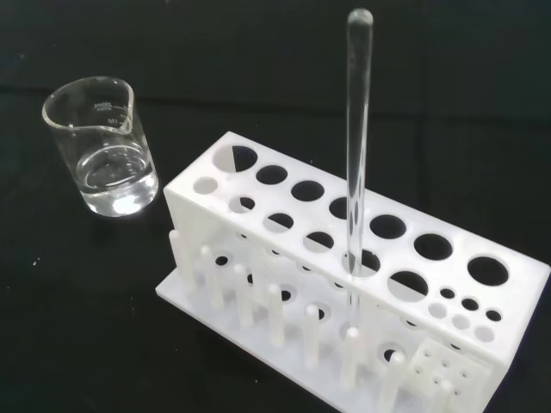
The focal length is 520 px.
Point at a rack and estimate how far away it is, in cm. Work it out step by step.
Pixel: (284, 249)
Edges: (174, 225), (510, 366)
Span in the image = √((510 − 174)² + (366 − 225)²) = 364 px
Real span ≈ 22.7 cm
Depth = focal length × real span ÷ span in the image = 520 × 22.7 ÷ 364 = 32.4 cm
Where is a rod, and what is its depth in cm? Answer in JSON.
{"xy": [357, 155], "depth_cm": 21.4}
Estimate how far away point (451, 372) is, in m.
0.326
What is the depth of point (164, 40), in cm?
64.9
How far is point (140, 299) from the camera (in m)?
0.393
